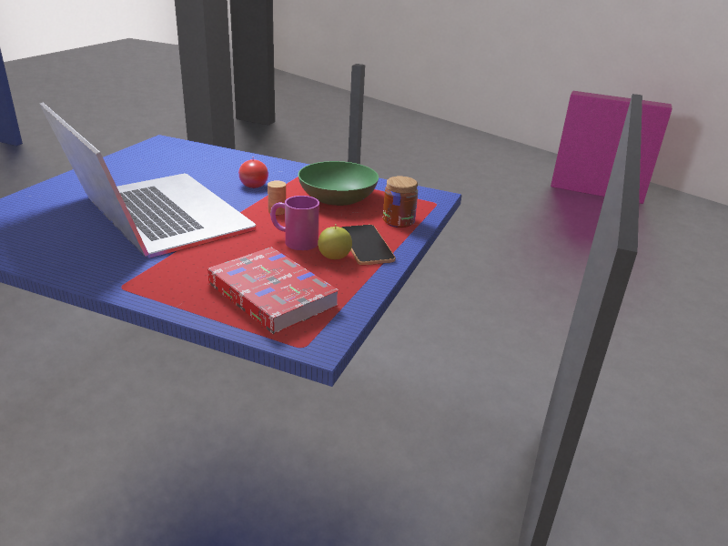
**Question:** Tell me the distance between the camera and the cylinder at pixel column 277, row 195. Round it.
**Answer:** ~1.3 m

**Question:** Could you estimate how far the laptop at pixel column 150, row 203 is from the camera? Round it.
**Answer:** ~1.3 m

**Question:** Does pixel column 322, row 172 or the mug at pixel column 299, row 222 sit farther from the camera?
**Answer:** pixel column 322, row 172

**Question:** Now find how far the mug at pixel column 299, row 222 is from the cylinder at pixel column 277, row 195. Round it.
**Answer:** ~0.2 m

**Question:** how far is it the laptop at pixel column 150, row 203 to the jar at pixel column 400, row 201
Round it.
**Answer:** ~0.5 m

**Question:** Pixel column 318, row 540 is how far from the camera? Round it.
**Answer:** ~1.4 m

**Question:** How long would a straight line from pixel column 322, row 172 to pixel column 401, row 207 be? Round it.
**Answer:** ~0.3 m

